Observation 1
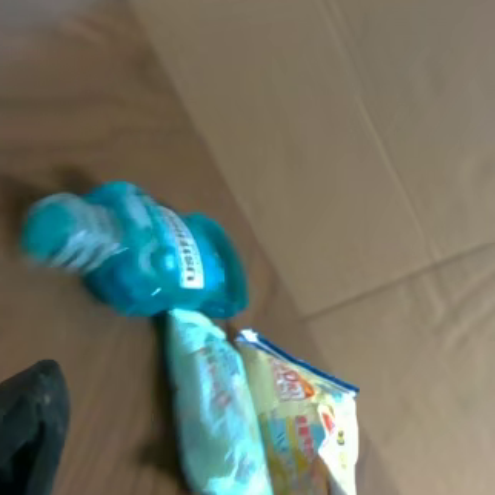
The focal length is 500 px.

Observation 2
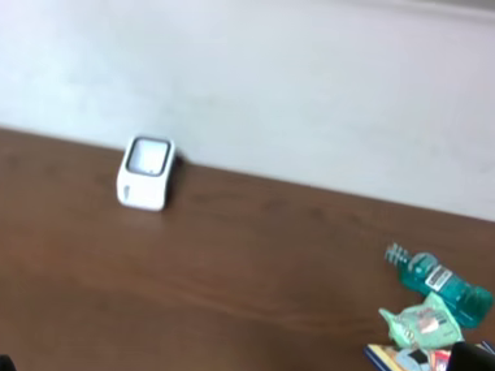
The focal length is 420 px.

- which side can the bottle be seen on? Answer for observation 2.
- Right.
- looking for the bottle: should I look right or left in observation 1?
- Left.
